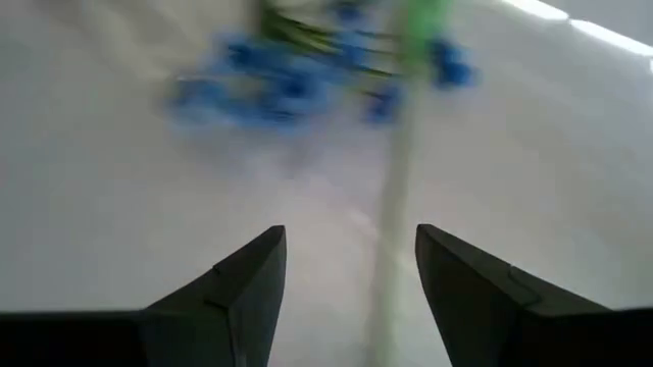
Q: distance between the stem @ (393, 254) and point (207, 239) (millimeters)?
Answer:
107
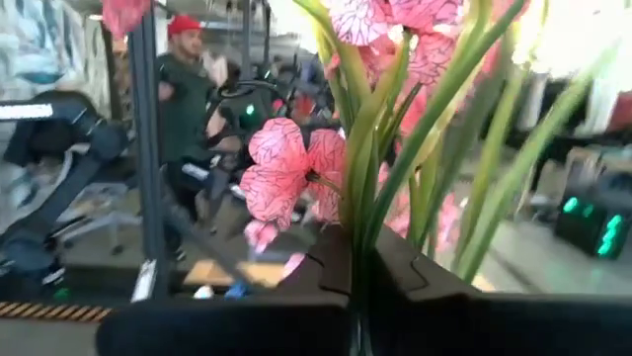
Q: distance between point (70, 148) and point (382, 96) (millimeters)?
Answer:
2630
